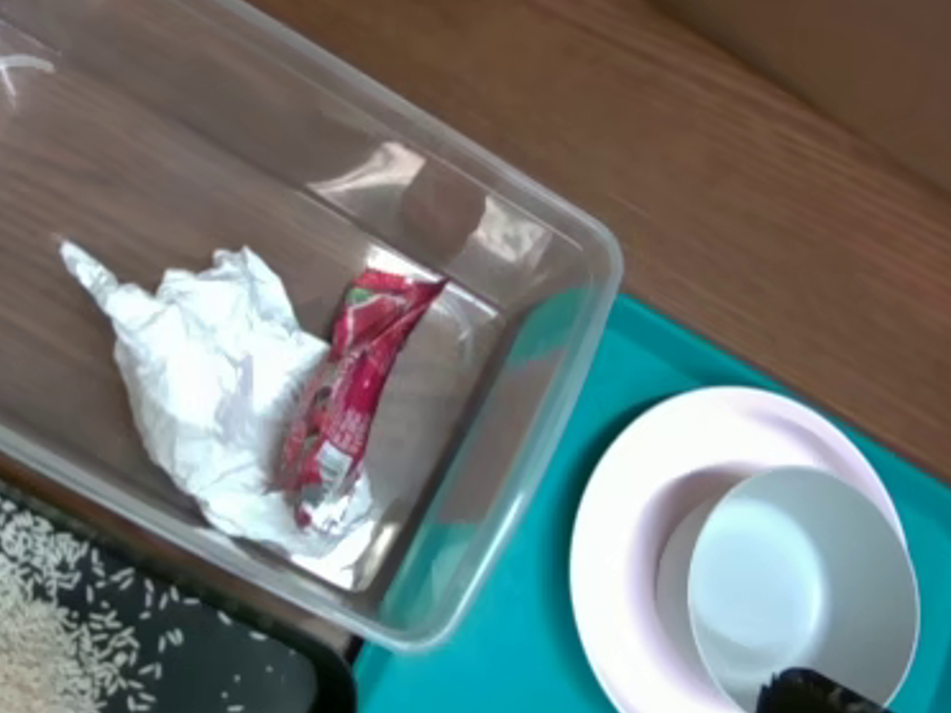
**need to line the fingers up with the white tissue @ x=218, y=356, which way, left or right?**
left

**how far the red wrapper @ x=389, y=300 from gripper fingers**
about 31.3 cm

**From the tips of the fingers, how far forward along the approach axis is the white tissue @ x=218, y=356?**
about 25.0 cm

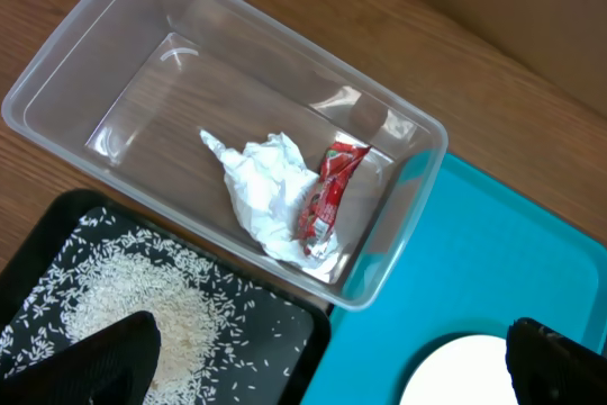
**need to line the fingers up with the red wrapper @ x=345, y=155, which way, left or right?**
right

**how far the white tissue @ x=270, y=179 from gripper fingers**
about 26.5 cm

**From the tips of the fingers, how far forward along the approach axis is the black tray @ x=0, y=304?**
about 17.2 cm

